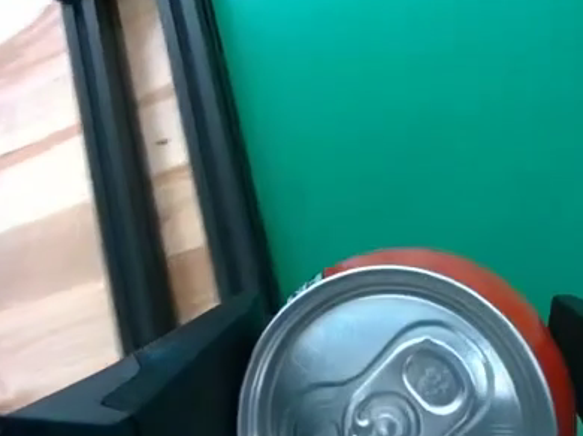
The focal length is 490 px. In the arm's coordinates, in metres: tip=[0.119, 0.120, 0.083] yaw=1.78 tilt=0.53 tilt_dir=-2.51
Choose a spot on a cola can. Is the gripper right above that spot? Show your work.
Cola can: at (407, 397)
Going straight down, the gripper lands at: (407, 313)
Gap right in the image: about 0.005 m
Gap up in the image: about -0.012 m
Image right, in the arm's axes = (cos(yaw), sin(yaw)) = (cos(1.78), sin(1.78)) = (-0.208, 0.978)
Image up, in the arm's axes = (-sin(yaw), cos(yaw)) = (-0.978, -0.208)
Move = gap right * image right + gap up * image up = 0.005 * (-0.208, 0.978) + (-0.012) * (-0.978, -0.208) = (0.011, 0.007) m
Goal = tip + move = (0.119, 0.120) + (0.011, 0.007) = (0.130, 0.127) m
Length of the move = sqrt(0.011^2 + 0.007^2) = 0.013 m
Lined up (within 0.02 m)? 0.013 < 0.02, so yes
